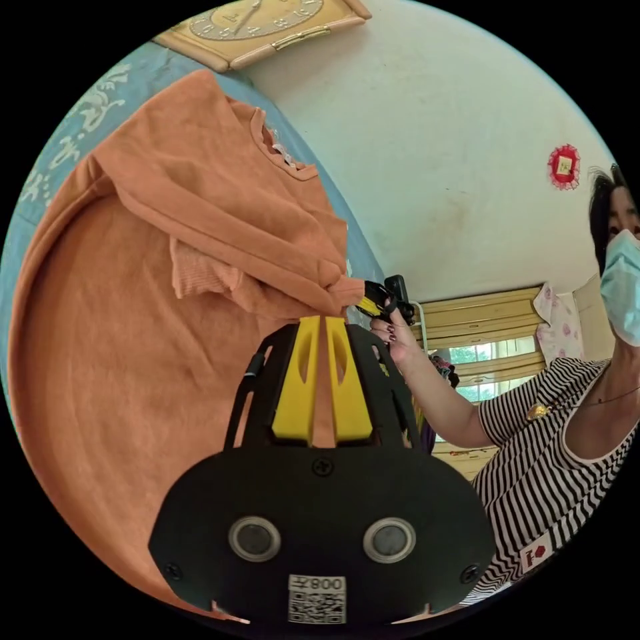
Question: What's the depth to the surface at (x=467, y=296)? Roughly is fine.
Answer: 1.64 metres

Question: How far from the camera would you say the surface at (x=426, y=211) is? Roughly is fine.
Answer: 0.72 metres

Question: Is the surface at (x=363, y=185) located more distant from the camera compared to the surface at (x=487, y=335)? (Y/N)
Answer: N

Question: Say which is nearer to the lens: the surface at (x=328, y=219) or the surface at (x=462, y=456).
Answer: the surface at (x=328, y=219)

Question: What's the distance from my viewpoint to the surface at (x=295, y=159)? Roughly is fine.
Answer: 0.36 metres

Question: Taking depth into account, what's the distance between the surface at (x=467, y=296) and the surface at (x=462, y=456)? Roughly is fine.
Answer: 1.70 metres

